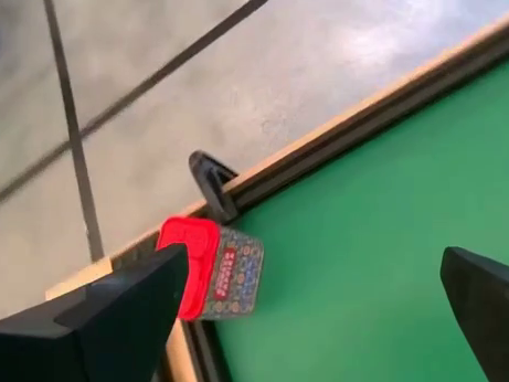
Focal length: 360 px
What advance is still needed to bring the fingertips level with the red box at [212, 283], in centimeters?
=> 10.8
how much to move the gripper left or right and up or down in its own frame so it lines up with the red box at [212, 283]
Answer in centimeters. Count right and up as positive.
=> (-5.2, -7.6)
